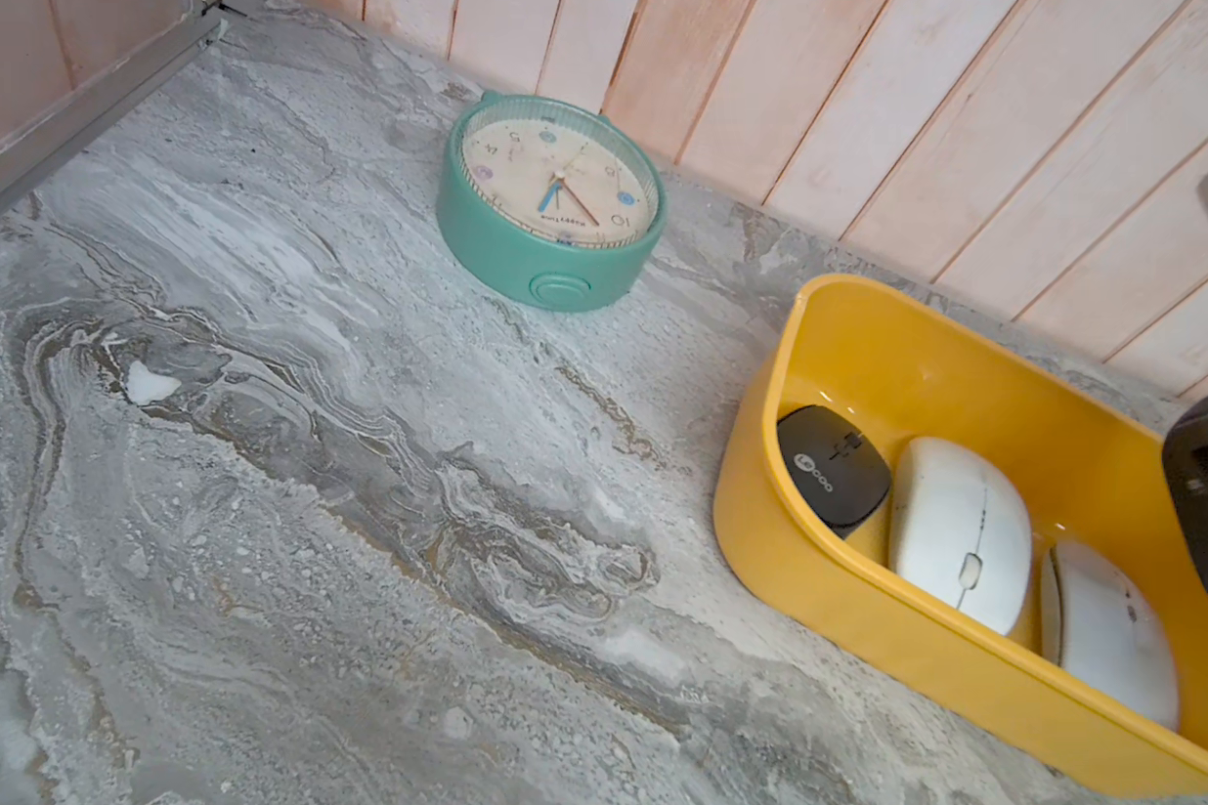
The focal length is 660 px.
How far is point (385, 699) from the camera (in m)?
0.230
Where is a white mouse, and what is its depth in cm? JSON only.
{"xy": [959, 515], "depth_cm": 29.2}
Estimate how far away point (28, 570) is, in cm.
22.2
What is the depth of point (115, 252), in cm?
29.8
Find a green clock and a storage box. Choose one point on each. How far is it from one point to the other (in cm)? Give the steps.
Green clock: pixel (548, 205), depth ~ 34.2 cm
Storage box: pixel (874, 356), depth ~ 33.6 cm
Offset across the image ~ 18.2 cm
Depth offset = 34.2 - 33.6 = 0.6 cm
Distance = sqrt(offset across the image**2 + depth offset**2) = sqrt(18.2**2 + 0.6**2) = 18.2 cm
